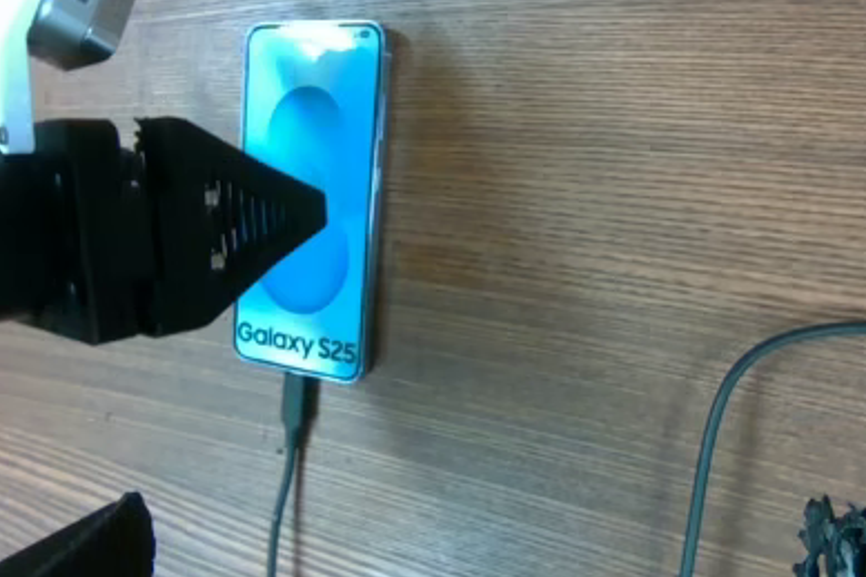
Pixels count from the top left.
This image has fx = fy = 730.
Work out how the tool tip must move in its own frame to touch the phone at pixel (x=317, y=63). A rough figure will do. Shift 8cm left, 3cm up and 23cm forward.
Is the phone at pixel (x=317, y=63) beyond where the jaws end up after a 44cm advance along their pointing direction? No.
